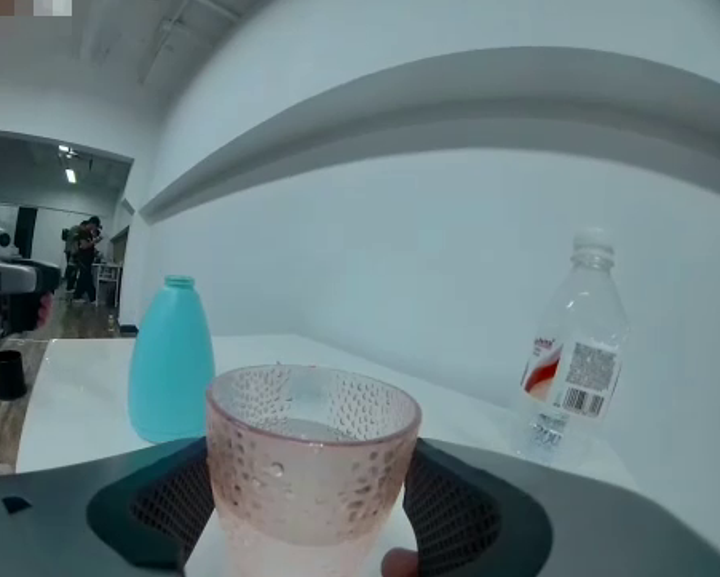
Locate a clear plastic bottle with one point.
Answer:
(575, 341)

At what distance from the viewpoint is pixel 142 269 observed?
7.025 ft

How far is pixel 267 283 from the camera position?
0.88 metres

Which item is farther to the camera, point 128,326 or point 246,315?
point 128,326

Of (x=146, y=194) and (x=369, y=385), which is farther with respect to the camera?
(x=146, y=194)

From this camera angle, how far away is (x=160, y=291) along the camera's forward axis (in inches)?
6.23

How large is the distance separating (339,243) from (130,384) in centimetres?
64.6

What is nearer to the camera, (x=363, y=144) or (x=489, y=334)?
(x=489, y=334)

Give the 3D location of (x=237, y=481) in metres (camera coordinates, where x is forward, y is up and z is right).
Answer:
(0.049, -0.054, -0.033)

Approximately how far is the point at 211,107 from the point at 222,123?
34.0cm

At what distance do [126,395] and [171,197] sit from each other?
2136 mm

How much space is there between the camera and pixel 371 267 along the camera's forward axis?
666 millimetres

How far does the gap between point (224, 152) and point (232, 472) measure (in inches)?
51.30

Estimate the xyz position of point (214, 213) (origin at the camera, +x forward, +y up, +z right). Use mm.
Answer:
(1194, 451, -797)

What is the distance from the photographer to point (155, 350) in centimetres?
14.1

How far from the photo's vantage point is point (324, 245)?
0.76 metres

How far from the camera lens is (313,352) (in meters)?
0.55

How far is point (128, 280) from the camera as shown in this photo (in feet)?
6.72
